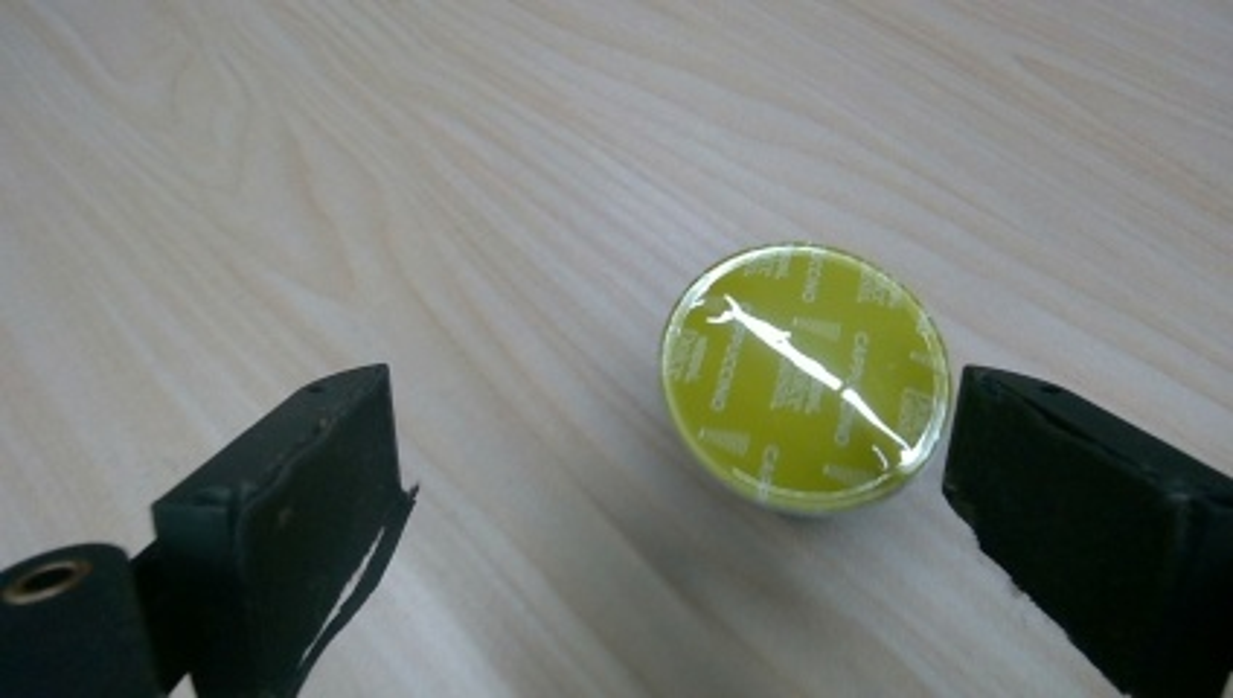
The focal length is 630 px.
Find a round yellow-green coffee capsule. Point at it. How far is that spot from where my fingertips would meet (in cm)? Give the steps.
Where the fingertips would meet: pixel (665, 385), depth ≈ 11.2 cm
Round yellow-green coffee capsule: pixel (804, 356), depth ≈ 11.3 cm
Forward = object depth − fingertip depth = 11.3 − 11.2 = 0.1 cm
Right of the fingertips ≈ 2.5 cm
Down from the fingertips ≈ -0.5 cm
Straight-line distance = √(forward² + right² + down²) = √(0.1² + 2.5² + (-0.5)²) = 2.6 cm
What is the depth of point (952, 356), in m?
0.152
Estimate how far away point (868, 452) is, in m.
0.107
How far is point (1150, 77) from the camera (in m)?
0.183
